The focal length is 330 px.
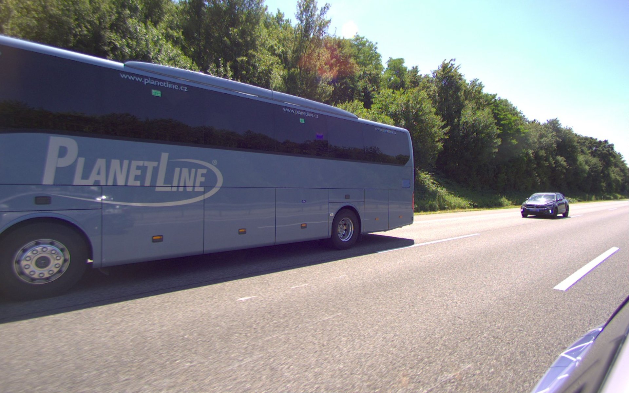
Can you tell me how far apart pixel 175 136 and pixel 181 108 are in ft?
1.66

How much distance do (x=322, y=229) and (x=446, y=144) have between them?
113ft

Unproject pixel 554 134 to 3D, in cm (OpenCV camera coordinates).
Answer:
(4679, -1078, 6244)

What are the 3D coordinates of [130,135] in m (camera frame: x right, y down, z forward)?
(-2.80, -0.86, 5.06)

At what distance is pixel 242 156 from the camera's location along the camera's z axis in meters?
6.41

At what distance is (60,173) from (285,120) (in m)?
4.29

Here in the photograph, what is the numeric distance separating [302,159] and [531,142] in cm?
6070

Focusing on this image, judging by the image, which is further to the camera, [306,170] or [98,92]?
[306,170]

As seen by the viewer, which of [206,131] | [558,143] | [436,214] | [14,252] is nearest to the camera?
[14,252]

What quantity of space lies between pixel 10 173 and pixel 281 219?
435 cm

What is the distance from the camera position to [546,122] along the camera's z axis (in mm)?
69721

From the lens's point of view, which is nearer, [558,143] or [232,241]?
[232,241]

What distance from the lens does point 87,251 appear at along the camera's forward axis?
15.7 ft

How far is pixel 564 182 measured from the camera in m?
65.8

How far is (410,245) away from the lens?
345 inches

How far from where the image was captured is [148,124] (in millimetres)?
5351

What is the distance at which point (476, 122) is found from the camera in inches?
1433

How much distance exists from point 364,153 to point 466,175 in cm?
3597

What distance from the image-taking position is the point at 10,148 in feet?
13.8

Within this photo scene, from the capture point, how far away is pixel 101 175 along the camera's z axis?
4.85m

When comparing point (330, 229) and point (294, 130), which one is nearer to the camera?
point (294, 130)

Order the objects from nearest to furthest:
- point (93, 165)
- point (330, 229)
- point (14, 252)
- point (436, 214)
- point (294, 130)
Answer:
point (14, 252) → point (93, 165) → point (294, 130) → point (330, 229) → point (436, 214)

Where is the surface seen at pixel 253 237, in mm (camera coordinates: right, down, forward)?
(-1153, 867, 6543)
